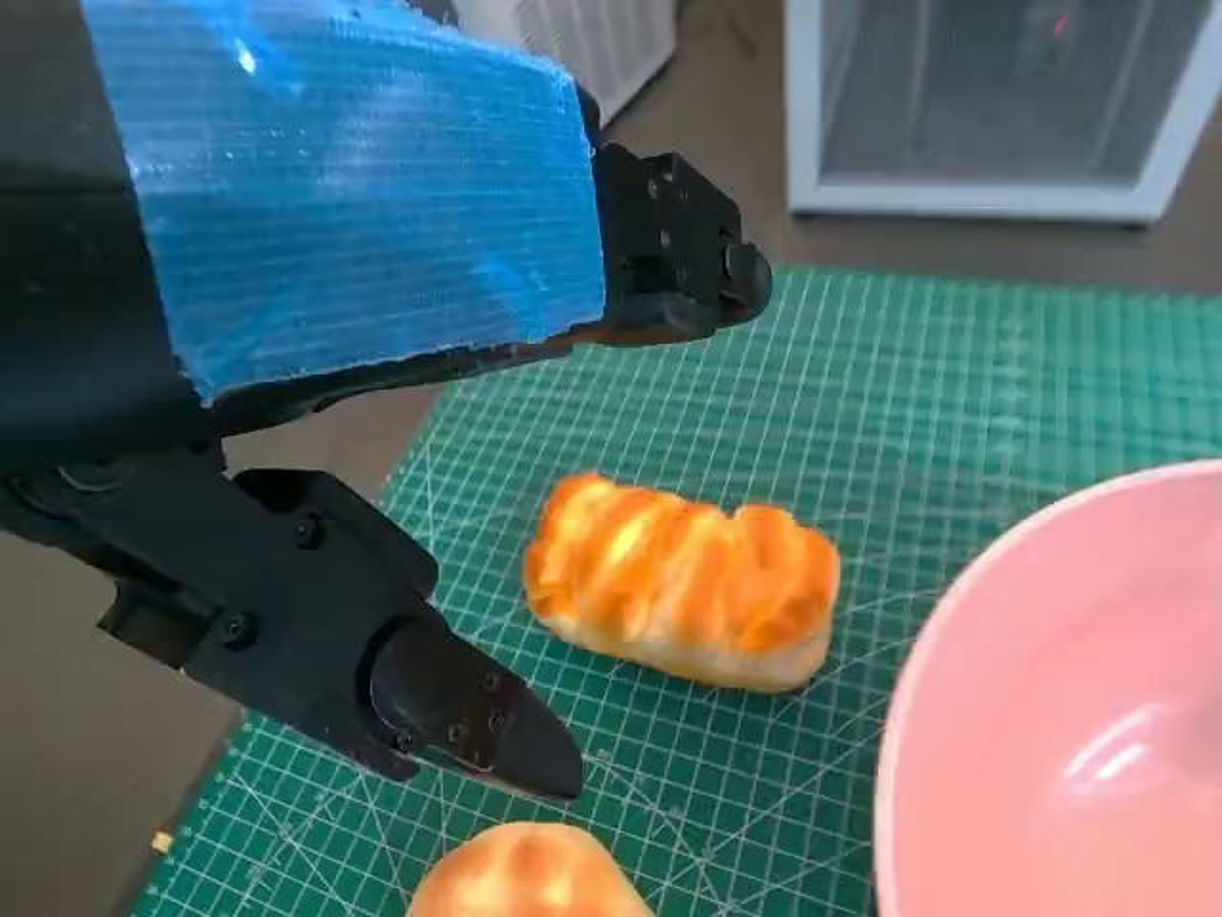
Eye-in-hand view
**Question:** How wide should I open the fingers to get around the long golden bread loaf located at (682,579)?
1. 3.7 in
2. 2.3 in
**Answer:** 2

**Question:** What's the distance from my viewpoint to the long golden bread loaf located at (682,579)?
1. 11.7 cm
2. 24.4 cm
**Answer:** 2

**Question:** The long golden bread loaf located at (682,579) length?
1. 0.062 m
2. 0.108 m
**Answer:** 2

